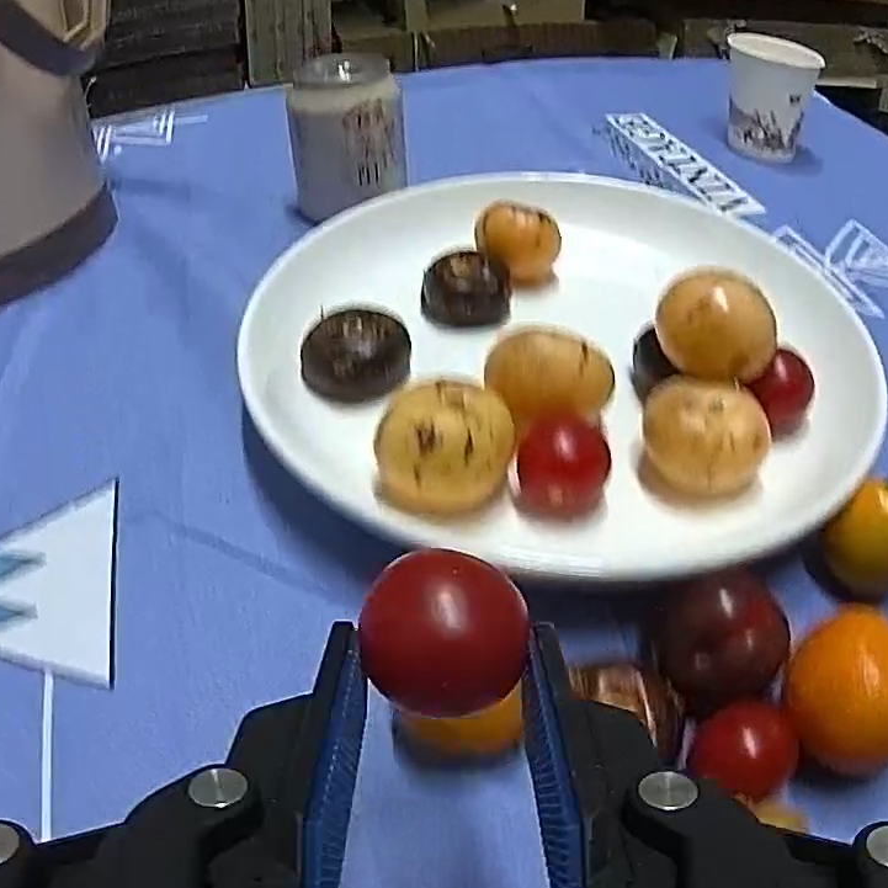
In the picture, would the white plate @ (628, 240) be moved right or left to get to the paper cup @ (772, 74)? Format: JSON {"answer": "right"}
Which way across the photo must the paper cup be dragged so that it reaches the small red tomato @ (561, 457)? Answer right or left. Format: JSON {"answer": "left"}
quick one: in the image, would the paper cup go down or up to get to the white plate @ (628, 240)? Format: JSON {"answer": "down"}
